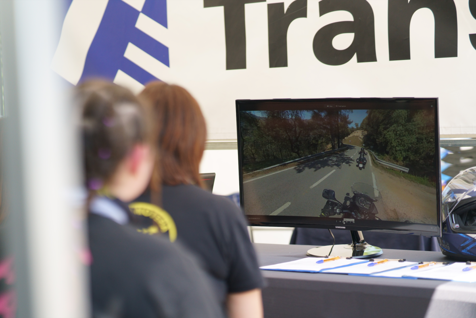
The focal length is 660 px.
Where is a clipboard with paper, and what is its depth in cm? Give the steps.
Location: (312, 265)
Edge pixels: (259, 267), (368, 261)
Size in the image = √((368 − 259)² + (267 − 261)²) = 109 px
Physical size ≈ 28.1 cm
Distance from the camera = focal length × physical size ÷ size in the image = 660 × 28.1 ÷ 109 = 170.1 cm
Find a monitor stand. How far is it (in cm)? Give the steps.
Location: (347, 249)
Edge pixels: (307, 251), (380, 248)
Size in the image = √((380 − 307)² + (251 − 248)²) = 73 px
Physical size ≈ 20.4 cm
Distance from the camera = focal length × physical size ÷ size in the image = 660 × 20.4 ÷ 73 = 184.4 cm
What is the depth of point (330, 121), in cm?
179.5
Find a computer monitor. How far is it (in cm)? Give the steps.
Location: (342, 166)
Edge pixels: (238, 156), (438, 175)
Size in the image = √((438 − 238)² + (175 − 156)²) = 201 px
Physical size ≈ 54.6 cm
Distance from the camera = focal length × physical size ÷ size in the image = 660 × 54.6 ÷ 201 = 179.3 cm
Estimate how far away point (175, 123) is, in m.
1.458
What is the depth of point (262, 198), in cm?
188.4
